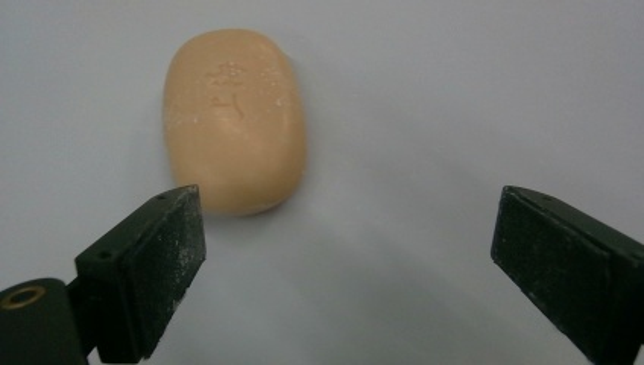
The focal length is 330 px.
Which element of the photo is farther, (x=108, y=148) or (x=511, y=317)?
(x=108, y=148)

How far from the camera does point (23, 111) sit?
157 millimetres

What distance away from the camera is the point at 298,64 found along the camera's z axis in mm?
171

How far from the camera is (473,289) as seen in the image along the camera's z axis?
0.129m

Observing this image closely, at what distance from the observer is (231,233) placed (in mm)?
135

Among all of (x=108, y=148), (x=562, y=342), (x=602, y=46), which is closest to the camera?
(x=562, y=342)

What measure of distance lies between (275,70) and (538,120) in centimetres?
12.9

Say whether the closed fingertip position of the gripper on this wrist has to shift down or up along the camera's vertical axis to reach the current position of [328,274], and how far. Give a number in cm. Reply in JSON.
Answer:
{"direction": "down", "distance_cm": 3.0}

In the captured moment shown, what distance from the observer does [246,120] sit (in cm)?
12.6

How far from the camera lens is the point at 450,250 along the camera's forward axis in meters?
0.135

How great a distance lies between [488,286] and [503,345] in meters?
0.021

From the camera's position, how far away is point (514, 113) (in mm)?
162

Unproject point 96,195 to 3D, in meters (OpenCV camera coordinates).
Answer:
(-0.097, 0.006, 0.141)

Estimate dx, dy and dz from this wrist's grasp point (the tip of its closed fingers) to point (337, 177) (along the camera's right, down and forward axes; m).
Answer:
(-0.002, -0.009, 0.034)

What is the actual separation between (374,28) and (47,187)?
17.7cm

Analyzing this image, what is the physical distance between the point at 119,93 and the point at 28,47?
0.203 ft

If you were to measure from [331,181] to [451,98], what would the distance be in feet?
0.250

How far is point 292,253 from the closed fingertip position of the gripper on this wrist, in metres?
0.036

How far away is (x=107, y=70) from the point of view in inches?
6.63

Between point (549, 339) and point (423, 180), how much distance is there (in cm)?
7.6

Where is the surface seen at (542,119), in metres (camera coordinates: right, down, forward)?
(0.109, -0.031, 0.161)

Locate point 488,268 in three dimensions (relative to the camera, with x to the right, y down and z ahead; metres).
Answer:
(0.067, 0.035, 0.132)

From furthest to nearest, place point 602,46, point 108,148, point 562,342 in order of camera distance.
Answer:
point 602,46 > point 108,148 > point 562,342

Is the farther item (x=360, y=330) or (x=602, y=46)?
(x=602, y=46)

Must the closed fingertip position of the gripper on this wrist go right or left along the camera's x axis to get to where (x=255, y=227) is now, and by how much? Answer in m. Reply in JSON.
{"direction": "left", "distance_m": 0.036}

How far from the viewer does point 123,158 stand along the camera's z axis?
0.486 ft

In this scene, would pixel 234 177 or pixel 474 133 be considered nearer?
pixel 234 177
